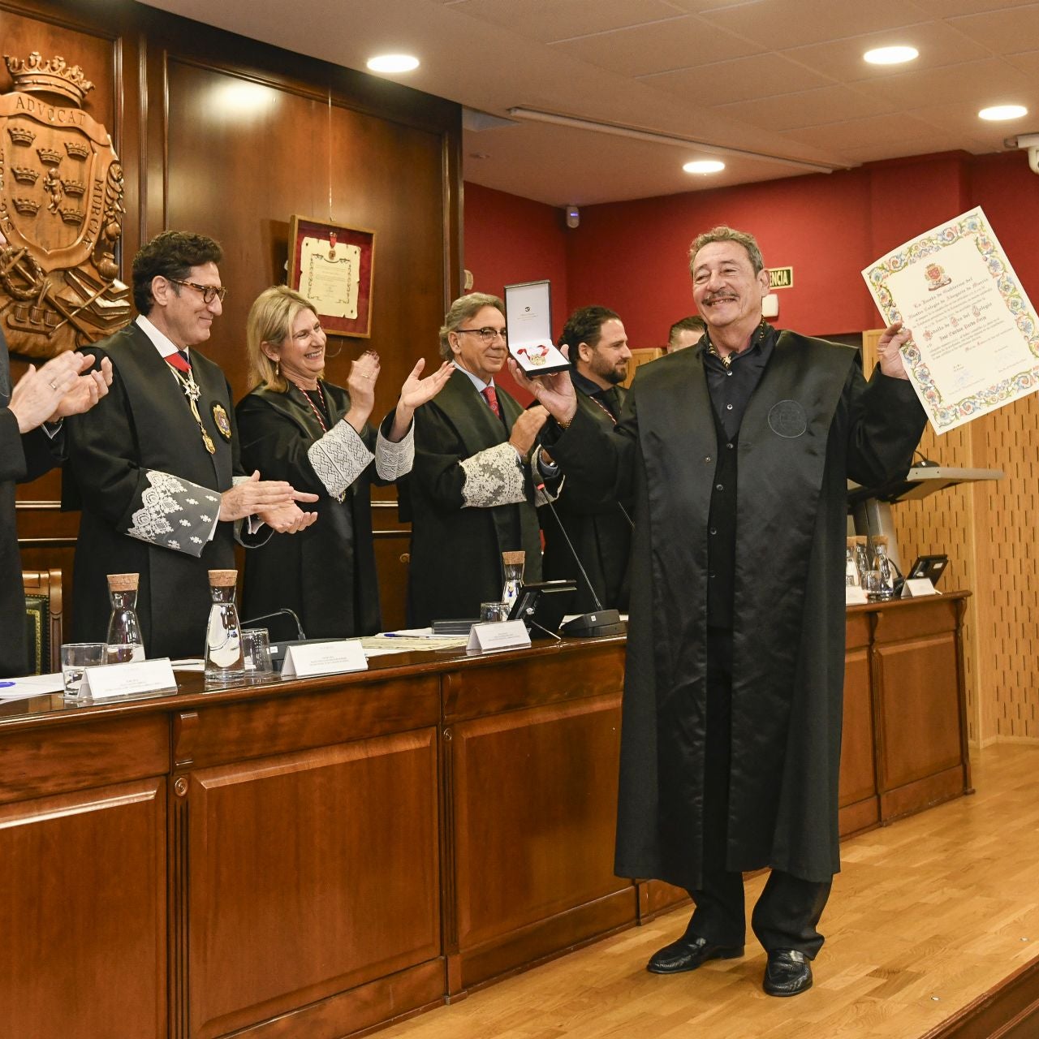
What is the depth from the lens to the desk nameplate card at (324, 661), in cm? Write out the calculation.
Opposite edges: (281, 670), (367, 659)
Real size across the view ≈ 16.4 cm
Size in pixels = sqrt((367 - 281)^2 + (670 - 659)^2) = 87 px
Focal length ≈ 1430 px
Distance from the camera = focal length * real size / size in pixels = 1430 * 16.4 / 87 = 269.6 cm
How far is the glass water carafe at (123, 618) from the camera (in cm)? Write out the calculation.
Opposite edges: (119, 573), (125, 662)
Real size across the view ≈ 15.0 cm
Size in pixels = sqrt((125 - 119)^2 + (662 - 573)^2) = 89 px
Distance from the camera = focal length * real size / size in pixels = 1430 * 15.0 / 89 = 241.0 cm
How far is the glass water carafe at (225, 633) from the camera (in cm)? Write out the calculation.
Opposite edges: (222, 569), (222, 682)
Real size across the view ≈ 20.6 cm
Size in pixels = 682 - 569 = 113 px
Distance from the camera = focal length * real size / size in pixels = 1430 * 20.6 / 113 = 260.7 cm
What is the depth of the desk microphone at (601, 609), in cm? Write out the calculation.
Opposite edges: (617, 504), (616, 635)
Real size across the view ≈ 32.3 cm
Size in pixels = sqrt((617 - 616)^2 + (635 - 504)^2) = 131 px
Distance from the camera = focal length * real size / size in pixels = 1430 * 32.3 / 131 = 352.6 cm
